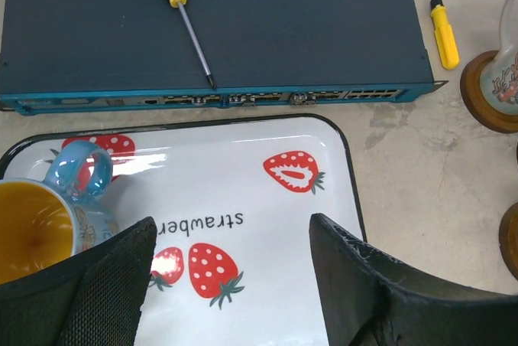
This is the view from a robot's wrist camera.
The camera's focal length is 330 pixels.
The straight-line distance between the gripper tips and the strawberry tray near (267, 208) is 20 cm.
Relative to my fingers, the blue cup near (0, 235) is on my left.
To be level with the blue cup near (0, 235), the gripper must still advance 5 cm.
